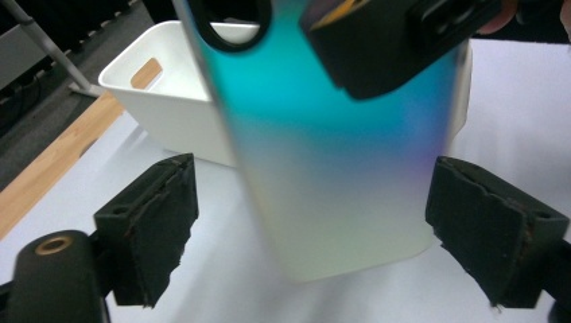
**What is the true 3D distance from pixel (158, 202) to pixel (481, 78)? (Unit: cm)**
33.5

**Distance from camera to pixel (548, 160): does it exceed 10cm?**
Yes.

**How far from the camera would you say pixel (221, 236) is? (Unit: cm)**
24.4

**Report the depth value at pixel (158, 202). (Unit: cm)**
6.8

